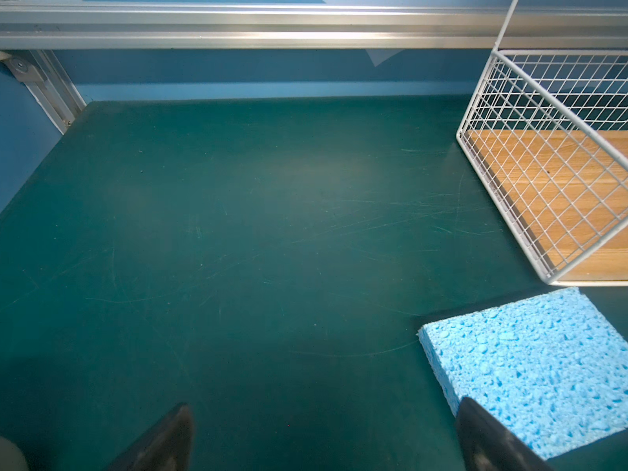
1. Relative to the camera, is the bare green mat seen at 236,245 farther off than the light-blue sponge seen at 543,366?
yes
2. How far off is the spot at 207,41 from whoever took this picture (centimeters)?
around 29.2 cm
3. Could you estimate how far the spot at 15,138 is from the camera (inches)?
around 11.9 in
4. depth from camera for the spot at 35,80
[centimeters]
around 32.5 cm
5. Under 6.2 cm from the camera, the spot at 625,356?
no
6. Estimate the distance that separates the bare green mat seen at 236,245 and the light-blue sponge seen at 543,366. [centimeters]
around 21.6 cm
